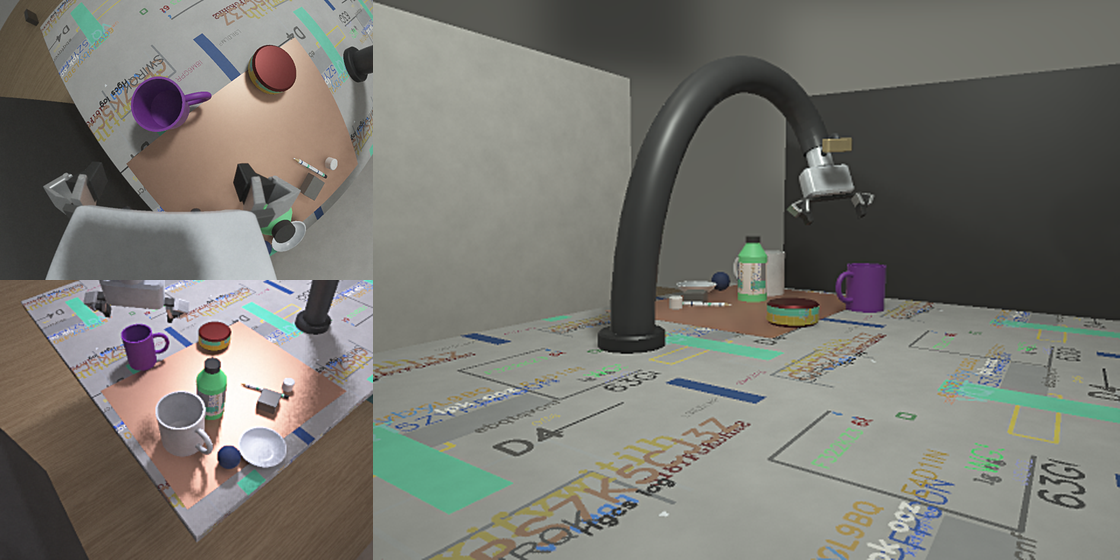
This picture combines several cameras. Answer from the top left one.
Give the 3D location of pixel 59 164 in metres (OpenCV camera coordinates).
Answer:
(-0.491, 0.096, 0.507)

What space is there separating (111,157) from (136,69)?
6.98 inches

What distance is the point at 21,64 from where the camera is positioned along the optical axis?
1.257m

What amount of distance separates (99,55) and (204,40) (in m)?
0.219

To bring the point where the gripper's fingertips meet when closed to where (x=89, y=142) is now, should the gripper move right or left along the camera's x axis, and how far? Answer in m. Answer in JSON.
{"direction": "left", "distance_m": 0.497}

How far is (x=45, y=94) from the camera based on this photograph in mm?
1244

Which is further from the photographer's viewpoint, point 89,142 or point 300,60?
point 89,142

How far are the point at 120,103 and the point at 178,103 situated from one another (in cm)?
11.2

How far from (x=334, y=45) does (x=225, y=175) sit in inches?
15.92

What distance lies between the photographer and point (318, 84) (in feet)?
0.822

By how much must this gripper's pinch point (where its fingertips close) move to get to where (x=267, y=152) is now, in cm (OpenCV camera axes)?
(16.2, -0.5, 15.1)

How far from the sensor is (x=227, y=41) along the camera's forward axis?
0.262m

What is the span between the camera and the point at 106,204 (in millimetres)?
606

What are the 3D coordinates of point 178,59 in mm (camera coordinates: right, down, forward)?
(-15, -144, 274)

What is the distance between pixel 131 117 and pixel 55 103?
715 millimetres

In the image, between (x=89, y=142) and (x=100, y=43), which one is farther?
(x=89, y=142)

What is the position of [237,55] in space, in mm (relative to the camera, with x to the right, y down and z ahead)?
(93, -153, 263)

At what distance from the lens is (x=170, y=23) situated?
0.876 feet

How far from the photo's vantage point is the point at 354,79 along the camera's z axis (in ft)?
0.755

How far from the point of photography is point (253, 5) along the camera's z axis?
0.246 meters

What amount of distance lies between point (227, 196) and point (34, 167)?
0.598 metres

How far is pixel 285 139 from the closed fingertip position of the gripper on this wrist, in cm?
24.6

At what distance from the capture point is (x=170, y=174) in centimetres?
29.7
